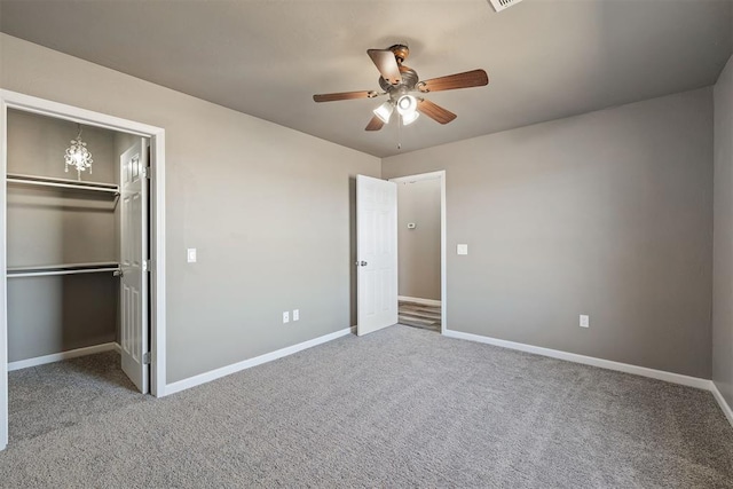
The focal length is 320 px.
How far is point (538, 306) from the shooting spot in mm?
3539

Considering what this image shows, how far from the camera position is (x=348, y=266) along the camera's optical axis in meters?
4.35

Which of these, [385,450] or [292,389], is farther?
[292,389]

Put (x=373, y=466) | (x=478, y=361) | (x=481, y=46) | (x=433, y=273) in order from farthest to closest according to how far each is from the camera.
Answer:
(x=433, y=273) > (x=478, y=361) > (x=481, y=46) > (x=373, y=466)

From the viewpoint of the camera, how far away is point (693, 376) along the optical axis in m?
2.74

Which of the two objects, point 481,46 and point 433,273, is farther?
point 433,273

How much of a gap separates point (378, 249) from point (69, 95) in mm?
3348

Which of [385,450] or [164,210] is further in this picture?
[164,210]

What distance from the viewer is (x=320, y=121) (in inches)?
134

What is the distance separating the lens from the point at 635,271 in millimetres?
2988

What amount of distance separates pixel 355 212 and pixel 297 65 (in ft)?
7.51

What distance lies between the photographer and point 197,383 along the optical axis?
2.82 meters

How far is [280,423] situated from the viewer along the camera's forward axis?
222cm

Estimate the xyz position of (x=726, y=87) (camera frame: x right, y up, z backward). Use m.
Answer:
(2.56, 1.12, -2.31)

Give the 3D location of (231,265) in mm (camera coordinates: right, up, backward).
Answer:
(-1281, -196, -3090)

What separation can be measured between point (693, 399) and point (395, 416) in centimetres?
235

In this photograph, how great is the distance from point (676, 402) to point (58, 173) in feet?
19.8

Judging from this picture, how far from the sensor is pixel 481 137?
392cm

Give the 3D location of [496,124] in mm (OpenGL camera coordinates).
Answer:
(1408, 1303, -3518)

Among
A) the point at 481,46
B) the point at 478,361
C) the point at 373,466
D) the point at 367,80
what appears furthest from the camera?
the point at 478,361

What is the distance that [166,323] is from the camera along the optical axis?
2652 millimetres

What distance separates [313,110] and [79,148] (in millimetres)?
2504

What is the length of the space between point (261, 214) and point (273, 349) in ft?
4.66
